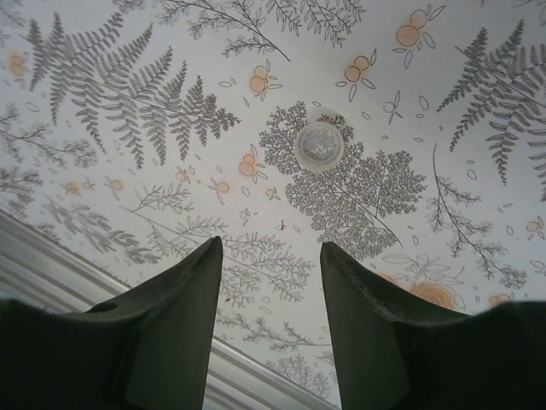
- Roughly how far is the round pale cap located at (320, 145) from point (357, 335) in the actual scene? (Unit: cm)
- About 16.5 cm, straight-line.
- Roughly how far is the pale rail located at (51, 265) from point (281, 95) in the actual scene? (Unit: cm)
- About 27.0 cm, straight-line.
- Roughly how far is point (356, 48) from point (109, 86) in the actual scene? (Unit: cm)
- About 17.2 cm, straight-line.
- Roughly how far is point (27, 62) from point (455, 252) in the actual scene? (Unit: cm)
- About 34.1 cm, straight-line.
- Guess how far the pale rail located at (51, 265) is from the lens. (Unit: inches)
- Roughly 12.5 in.
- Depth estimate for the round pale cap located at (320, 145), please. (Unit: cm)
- 23.1 cm.
